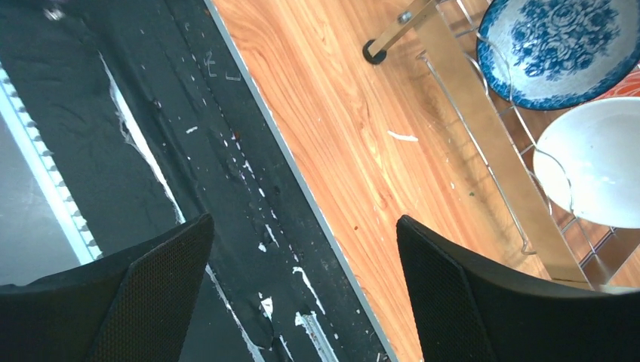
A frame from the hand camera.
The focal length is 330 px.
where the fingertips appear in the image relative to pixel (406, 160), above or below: below
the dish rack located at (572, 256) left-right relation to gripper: right
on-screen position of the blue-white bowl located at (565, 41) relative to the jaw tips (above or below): above
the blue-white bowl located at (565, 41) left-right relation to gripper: right
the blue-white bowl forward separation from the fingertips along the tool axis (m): 0.207
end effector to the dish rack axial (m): 0.037
